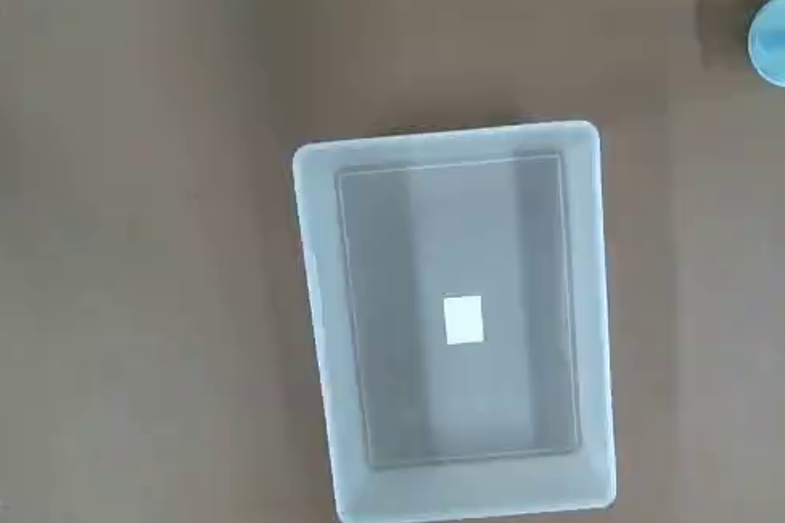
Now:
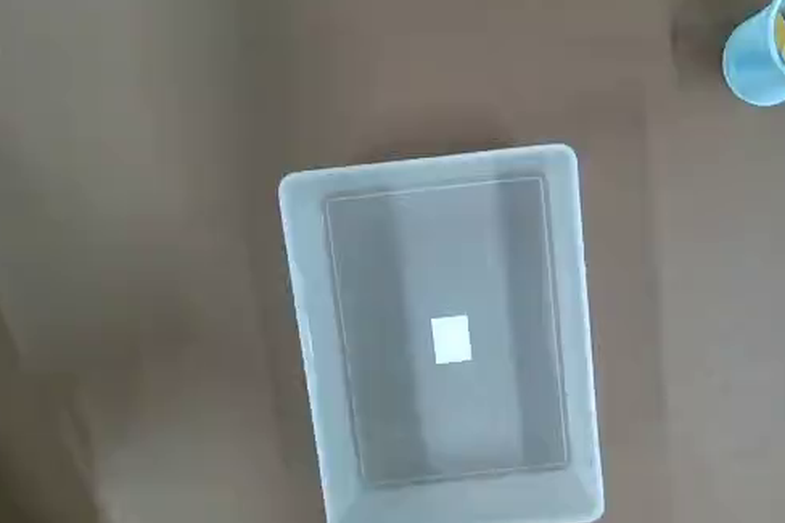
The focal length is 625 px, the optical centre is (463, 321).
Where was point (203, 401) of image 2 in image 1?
[210, 377]
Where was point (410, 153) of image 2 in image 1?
[426, 128]
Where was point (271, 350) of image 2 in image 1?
[280, 326]
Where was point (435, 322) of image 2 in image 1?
[447, 302]
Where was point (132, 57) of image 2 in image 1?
[143, 23]
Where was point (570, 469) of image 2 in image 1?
[581, 453]
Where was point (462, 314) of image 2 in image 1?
[475, 294]
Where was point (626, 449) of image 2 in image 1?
[638, 435]
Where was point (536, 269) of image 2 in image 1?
[551, 250]
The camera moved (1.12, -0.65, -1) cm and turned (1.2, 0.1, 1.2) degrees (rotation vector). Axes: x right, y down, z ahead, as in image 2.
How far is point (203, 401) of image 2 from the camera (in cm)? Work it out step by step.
Match in image 1: (210, 377)
Lens distortion: small
With the camera's turn undone = (210, 377) rotated by (-1.2, -0.1, -1.2) degrees = (210, 396)
Parallax in x = 210 - 203 = 7 px, too small to triangulate
Depth ≈ 62.8 cm
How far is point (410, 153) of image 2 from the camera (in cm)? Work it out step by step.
Match in image 1: (426, 128)
Lens distortion: small
With the camera's turn undone = (426, 128) rotated by (-1.2, -0.1, -1.2) degrees = (421, 143)
Parallax in x = 421 - 410 = 11 px
Pixels from centre = 421 - 463 = -42 px
Depth = (focal length · move right - pixels from centre · move ahead) / parallax = (625 · 1.12 - (-42) · (-1)) / 11 = (700 - 42) / 11 = 658 / 11 = 59.8 cm
